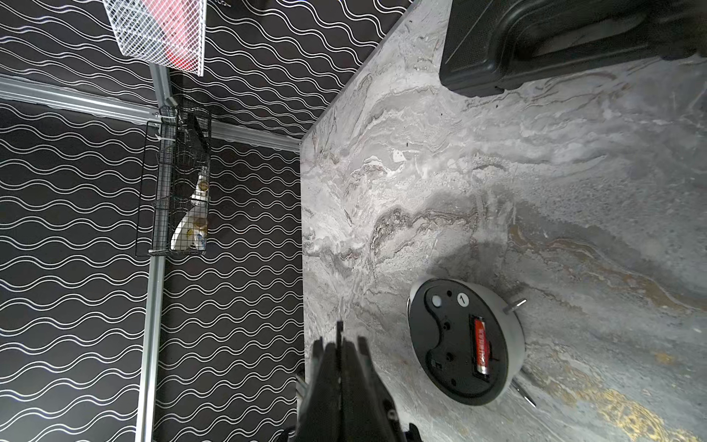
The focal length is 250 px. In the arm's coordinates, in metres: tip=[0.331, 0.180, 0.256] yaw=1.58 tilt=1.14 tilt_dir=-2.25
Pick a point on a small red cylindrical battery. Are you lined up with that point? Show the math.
Small red cylindrical battery: pixel (479, 327)
Going straight down, the gripper lands at: (584, 302)
Gap right in the image ≈ -0.068 m
Gap up in the image ≈ -0.028 m
Image right, in the arm's axes = (cos(yaw), sin(yaw)) = (cos(1.58), sin(1.58)) = (-0.009, 1.000)
Image up, in the arm's axes = (-sin(yaw), cos(yaw)) = (-1.000, -0.009)
Move = gap right × image right + gap up × image up = -0.068 × (-0.009, 1.000) + (-0.028) × (-1.000, -0.009) = (0.029, -0.068) m
Target = tip + move = (0.331, 0.180) + (0.029, -0.068) = (0.360, 0.112) m
Length of the move = √(0.029² + (-0.068)²) = 0.074 m
Lined up (within 0.02 m)? 0.074 ≥ 0.02, so no
